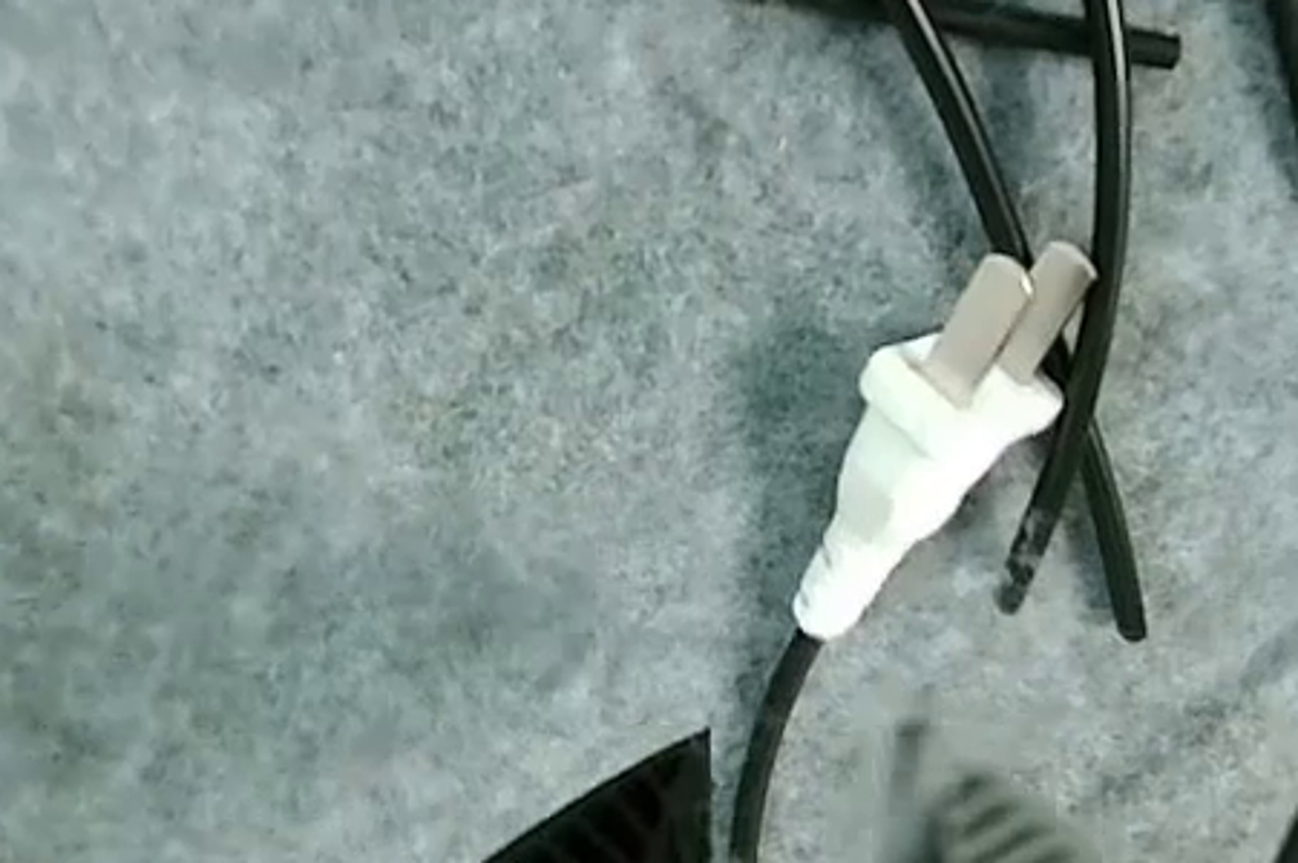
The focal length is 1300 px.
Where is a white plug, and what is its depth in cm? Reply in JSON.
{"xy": [956, 392], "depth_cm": 13.5}
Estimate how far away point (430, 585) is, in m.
0.16
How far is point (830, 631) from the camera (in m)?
0.16
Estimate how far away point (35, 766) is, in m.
0.17
